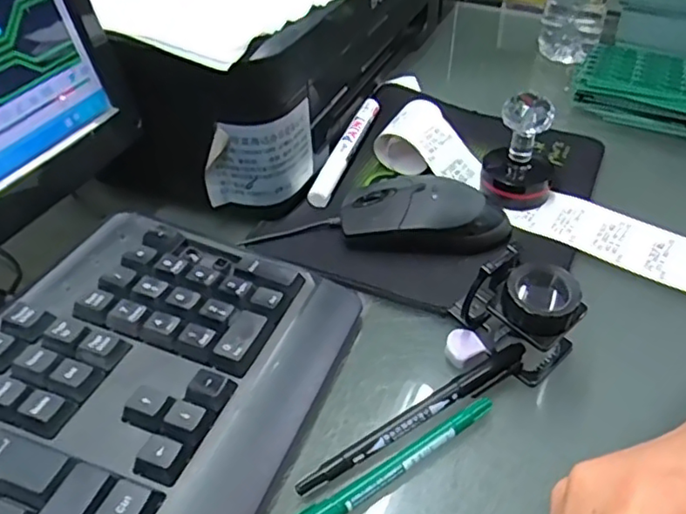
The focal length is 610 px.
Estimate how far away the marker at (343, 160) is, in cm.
48.4
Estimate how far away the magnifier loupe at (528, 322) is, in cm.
33.1
